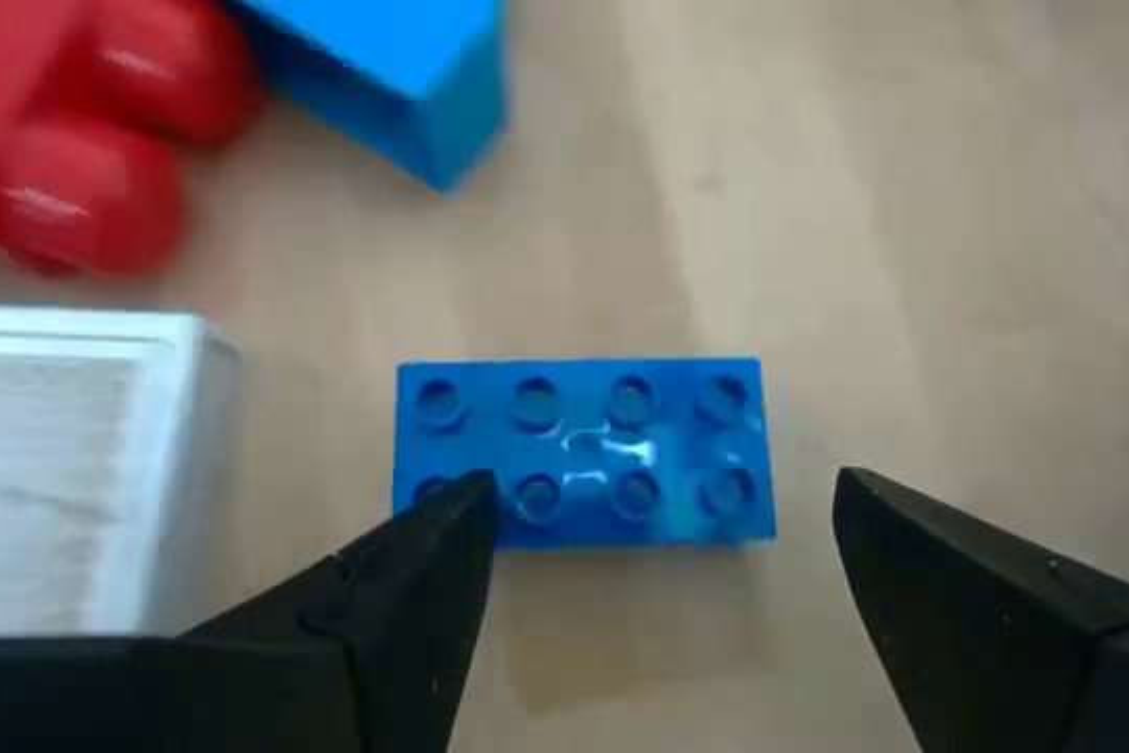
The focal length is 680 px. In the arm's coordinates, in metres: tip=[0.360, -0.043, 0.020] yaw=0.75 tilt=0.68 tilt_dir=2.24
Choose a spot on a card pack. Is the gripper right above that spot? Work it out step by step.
Card pack: pixel (51, 482)
Spot straight below the gripper: (658, 500)
Gap right in the picture ≈ -0.096 m
Gap up in the picture ≈ 0.000 m
Picture right, in the arm's axes = (cos(yaw), sin(yaw)) = (cos(0.75), sin(0.75)) = (0.732, 0.682)
Picture up, in the arm's axes = (-sin(yaw), cos(yaw)) = (-0.682, 0.732)
Move = gap right × picture right + gap up × picture up = -0.096 × (0.732, 0.682) + 0.000 × (-0.682, 0.732) = (-0.070, -0.065) m
Goal = tip + move = (0.360, -0.043) + (-0.070, -0.065) = (0.290, -0.108) m
Distance to move = √((-0.070)² + (-0.065)²) = 0.096 m
Lined up (within 0.02 m)? 0.096 ≥ 0.02, so no
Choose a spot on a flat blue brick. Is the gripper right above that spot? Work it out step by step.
Flat blue brick: pixel (584, 448)
Spot straight below the gripper: (658, 500)
Gap right in the picture ≈ -0.012 m
Gap up in the picture ≈ 0.009 m
Picture right, in the arm's axes = (cos(yaw), sin(yaw)) = (cos(0.75), sin(0.75)) = (0.732, 0.682)
Picture up, in the arm's axes = (-sin(yaw), cos(yaw)) = (-0.682, 0.732)
Move = gap right × picture right + gap up × picture up = -0.012 × (0.732, 0.682) + 0.009 × (-0.682, 0.732) = (-0.015, -0.002) m
Goal = tip + move = (0.360, -0.043) + (-0.015, -0.002) = (0.345, -0.045) m
Distance to move = √((-0.015)² + (-0.002)²) = 0.015 m
Lined up (within 0.02 m)? 0.015 < 0.02, so yes
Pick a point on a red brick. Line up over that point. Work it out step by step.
Red brick: pixel (72, 126)
Spot straight below the gripper: (658, 500)
Gap right in the picture ≈ -0.102 m
Gap up in the picture ≈ 0.061 m
Picture right, in the arm's axes = (cos(yaw), sin(yaw)) = (cos(0.75), sin(0.75)) = (0.732, 0.682)
Picture up, in the arm's axes = (-sin(yaw), cos(yaw)) = (-0.682, 0.732)
Move = gap right × picture right + gap up × picture up = -0.102 × (0.732, 0.682) + 0.061 × (-0.682, 0.732) = (-0.116, -0.025) m
Goal = tip + move = (0.360, -0.043) + (-0.116, -0.025) = (0.244, -0.068) m
Distance to move = √((-0.116)² + (-0.025)²) = 0.119 m
Lined up before moving (within 0.02 m)? 0.119 ≥ 0.02, so no
